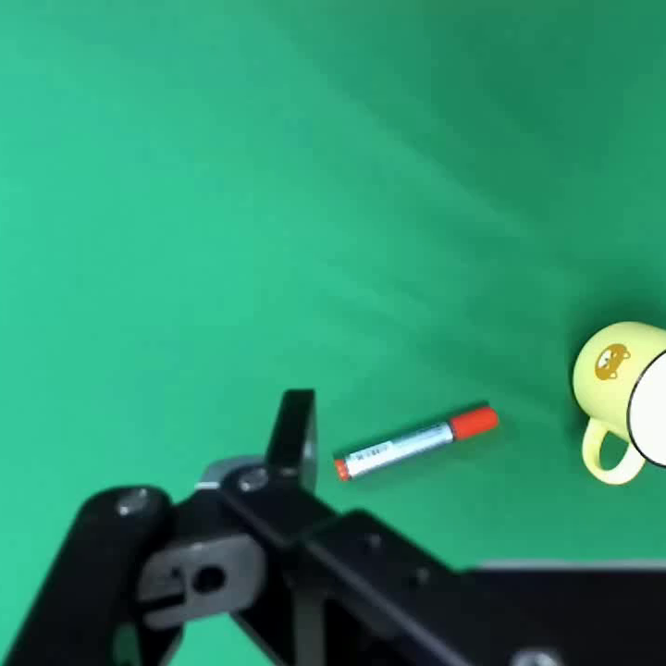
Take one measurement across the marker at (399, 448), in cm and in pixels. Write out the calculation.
Actual size: about 12.7 cm
Opposite edges: (338, 470), (496, 414)
Size in pixels = sqrt((496 - 338)^2 + (470 - 414)^2) = 168 px
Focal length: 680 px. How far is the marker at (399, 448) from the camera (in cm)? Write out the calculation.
Distance = focal length * actual size / size in pixels = 680 * 12.7 / 168 = 51.4 cm
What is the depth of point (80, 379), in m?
0.442
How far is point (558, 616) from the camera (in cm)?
8.6
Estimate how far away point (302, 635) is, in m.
0.100
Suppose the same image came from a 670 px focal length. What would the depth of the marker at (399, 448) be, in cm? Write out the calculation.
Distance = focal length * actual size / size in pixels = 670 * 12.7 / 168 = 50.6 cm
